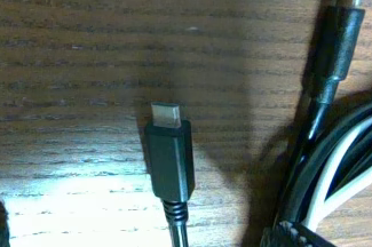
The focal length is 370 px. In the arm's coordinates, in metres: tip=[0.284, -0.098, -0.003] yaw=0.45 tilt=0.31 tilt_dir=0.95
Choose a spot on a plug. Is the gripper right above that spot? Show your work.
Plug: at (169, 153)
Going straight down, the gripper lands at: (122, 222)
Error right in the picture: about 0.009 m
Error up in the picture: about 0.025 m
Picture right, in the arm's axes = (cos(yaw), sin(yaw)) = (cos(0.45), sin(0.45)) = (0.900, 0.435)
Picture up, in the arm's axes = (-sin(yaw), cos(yaw)) = (-0.435, 0.900)
Move = error right * picture right + error up * picture up = 0.009 * (0.900, 0.435) + 0.025 * (-0.435, 0.900) = (-0.003, 0.026) m
New position = tip + move = (0.284, -0.098) + (-0.003, 0.026) = (0.281, -0.072) m
Distance to move = sqrt((-0.003)^2 + 0.026^2) = 0.026 m
Lined up (within 0.02 m)? 0.026 >= 0.02, so no
